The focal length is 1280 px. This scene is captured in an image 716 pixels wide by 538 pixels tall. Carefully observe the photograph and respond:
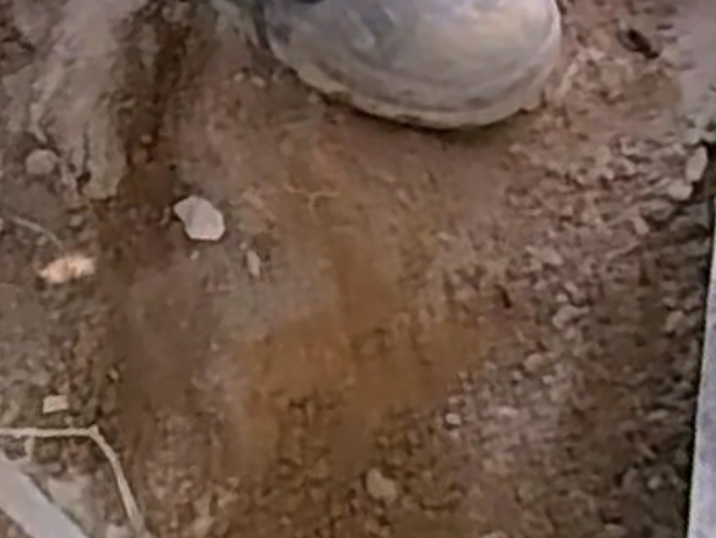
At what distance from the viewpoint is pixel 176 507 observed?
0.538 metres

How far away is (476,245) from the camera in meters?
0.589

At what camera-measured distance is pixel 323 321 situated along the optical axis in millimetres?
564

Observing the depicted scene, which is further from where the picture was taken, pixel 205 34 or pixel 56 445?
pixel 205 34

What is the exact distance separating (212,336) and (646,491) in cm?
19.2

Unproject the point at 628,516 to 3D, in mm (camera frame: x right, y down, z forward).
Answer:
(109, 100, 549)

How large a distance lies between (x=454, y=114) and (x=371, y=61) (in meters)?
0.047

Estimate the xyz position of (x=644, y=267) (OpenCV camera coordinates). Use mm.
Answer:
(128, -1, 595)

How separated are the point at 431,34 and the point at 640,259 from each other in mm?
142

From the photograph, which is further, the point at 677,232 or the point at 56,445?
the point at 677,232

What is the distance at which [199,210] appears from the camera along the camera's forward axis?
56.6 cm

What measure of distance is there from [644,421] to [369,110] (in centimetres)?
18.2

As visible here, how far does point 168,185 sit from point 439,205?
0.408 feet

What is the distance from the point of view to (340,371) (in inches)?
22.02

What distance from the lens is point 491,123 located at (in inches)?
23.79

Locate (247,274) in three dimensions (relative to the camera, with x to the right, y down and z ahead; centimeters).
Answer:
(-4.9, 0.2, 56.5)

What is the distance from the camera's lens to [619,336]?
585 millimetres

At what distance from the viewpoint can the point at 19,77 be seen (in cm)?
57.7

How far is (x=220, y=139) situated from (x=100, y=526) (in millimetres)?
179

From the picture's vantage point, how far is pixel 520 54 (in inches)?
22.42
